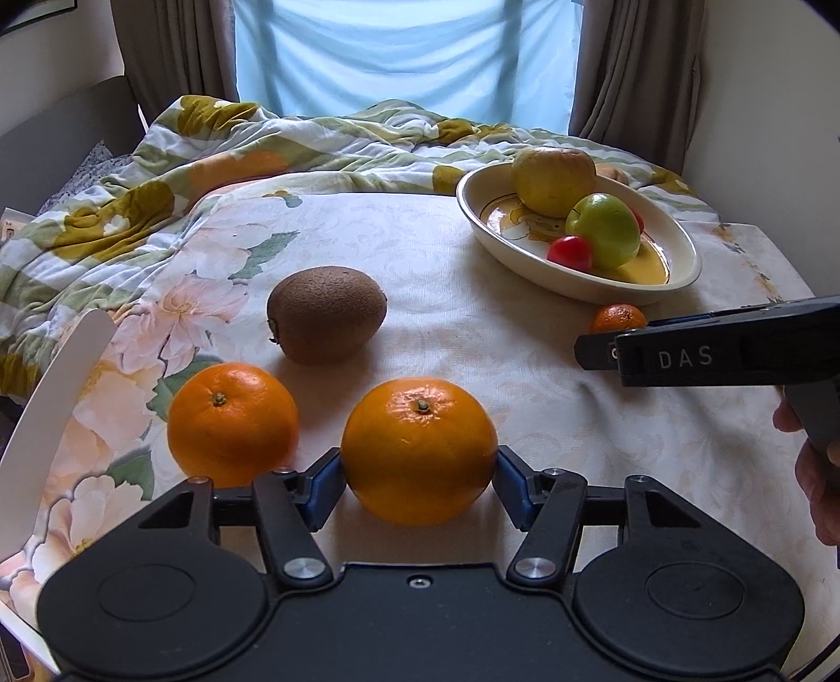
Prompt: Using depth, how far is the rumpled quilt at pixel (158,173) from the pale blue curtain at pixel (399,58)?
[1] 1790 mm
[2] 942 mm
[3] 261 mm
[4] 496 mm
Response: 2

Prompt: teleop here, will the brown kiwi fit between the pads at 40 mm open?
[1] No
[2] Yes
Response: 1

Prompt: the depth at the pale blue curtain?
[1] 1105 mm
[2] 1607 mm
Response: 1

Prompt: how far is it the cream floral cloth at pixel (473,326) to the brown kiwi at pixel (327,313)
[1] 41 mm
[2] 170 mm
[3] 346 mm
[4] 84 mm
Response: 4

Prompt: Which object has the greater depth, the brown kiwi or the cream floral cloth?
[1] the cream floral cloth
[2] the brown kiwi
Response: 1

